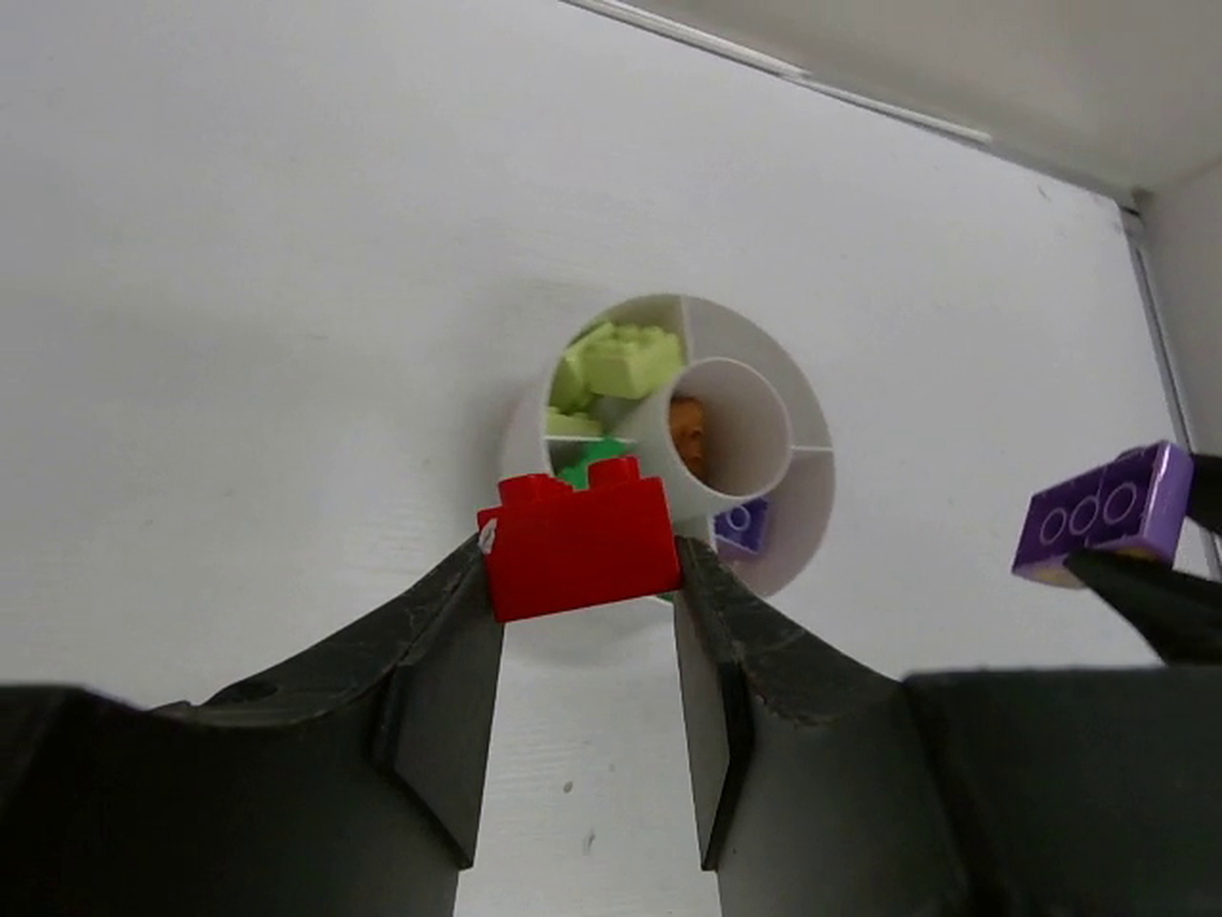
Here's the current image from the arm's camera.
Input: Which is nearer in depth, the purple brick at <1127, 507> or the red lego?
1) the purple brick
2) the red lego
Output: 2
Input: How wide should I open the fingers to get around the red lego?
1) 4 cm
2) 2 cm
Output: 2
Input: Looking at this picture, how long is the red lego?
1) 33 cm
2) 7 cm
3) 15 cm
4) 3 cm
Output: 4
